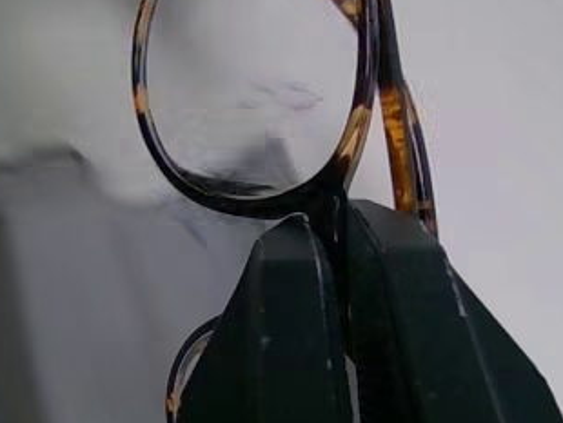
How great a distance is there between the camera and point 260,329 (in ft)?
0.223

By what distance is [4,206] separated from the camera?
0.221m

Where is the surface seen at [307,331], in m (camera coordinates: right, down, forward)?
(0.002, 0.011, 0.068)

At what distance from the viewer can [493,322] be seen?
0.071m

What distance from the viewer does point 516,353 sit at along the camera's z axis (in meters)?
0.068

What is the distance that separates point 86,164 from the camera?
0.793 ft

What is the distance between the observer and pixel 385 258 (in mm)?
75

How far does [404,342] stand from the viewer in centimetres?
6.6

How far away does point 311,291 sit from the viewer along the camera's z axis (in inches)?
2.88

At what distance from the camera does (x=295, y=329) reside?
0.068 metres
